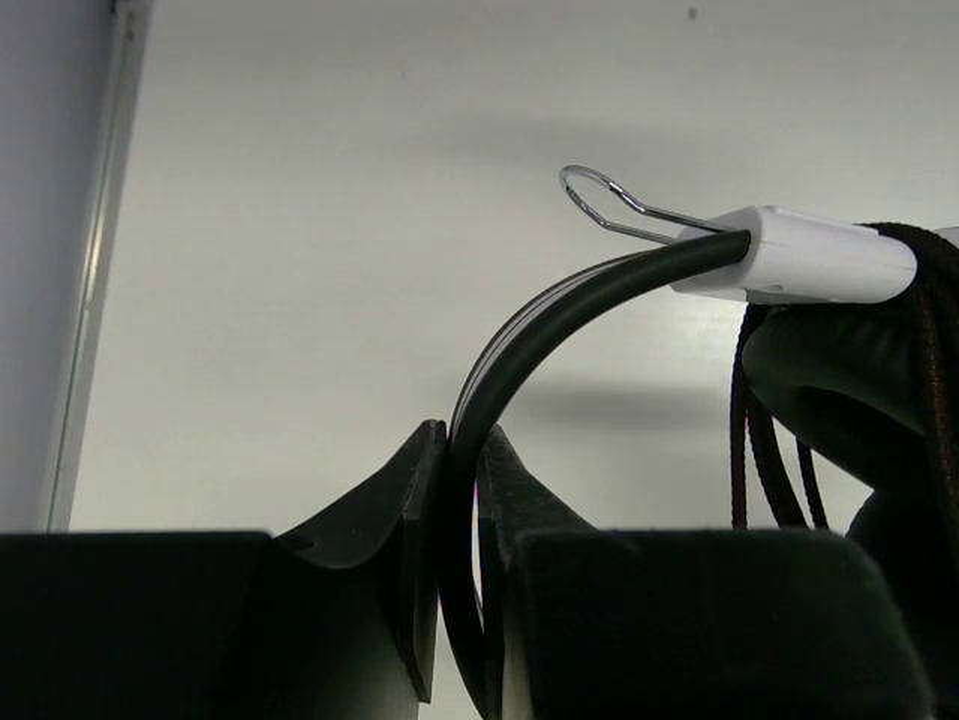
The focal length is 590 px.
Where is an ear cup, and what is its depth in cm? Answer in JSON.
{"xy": [827, 368], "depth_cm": 13.2}
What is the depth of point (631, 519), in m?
0.33
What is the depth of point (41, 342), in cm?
43.7
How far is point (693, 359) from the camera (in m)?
0.33
